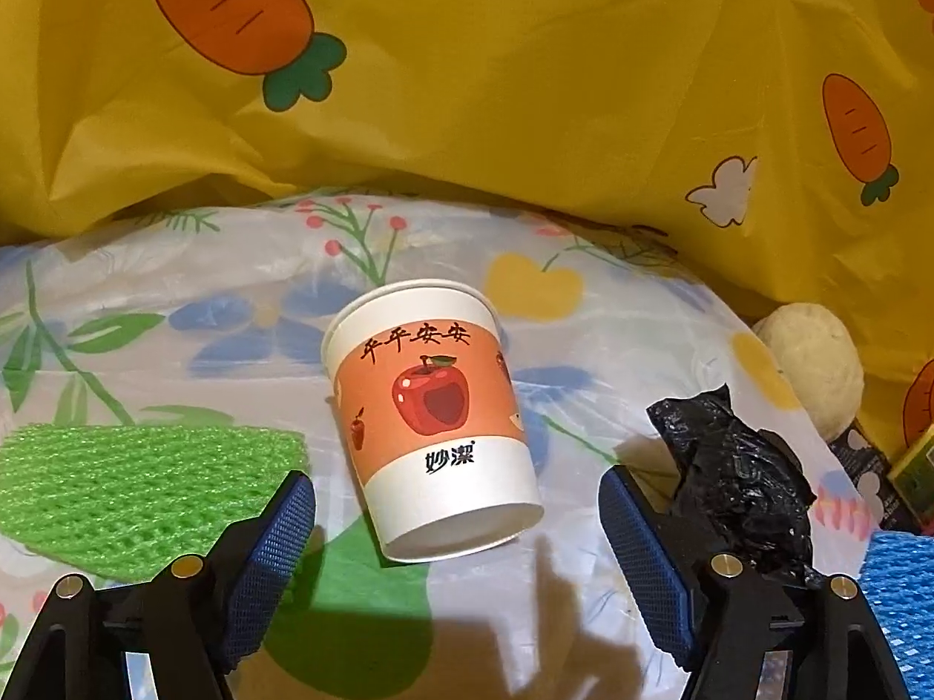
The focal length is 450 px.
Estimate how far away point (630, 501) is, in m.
0.10
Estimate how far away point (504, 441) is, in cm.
13.1
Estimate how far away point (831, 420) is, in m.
0.30
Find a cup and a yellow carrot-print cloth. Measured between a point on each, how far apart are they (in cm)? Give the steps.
Cup: at (427, 412), depth ≈ 13.1 cm
Yellow carrot-print cloth: at (510, 30), depth ≈ 20.3 cm
Gap across the image ≈ 20.4 cm
Depth gap = 20.3 − 13.1 = 7.2 cm
Distance = √(gap across the image² + depth gap²) = √(20.4² + 7.2²) = 21.6 cm
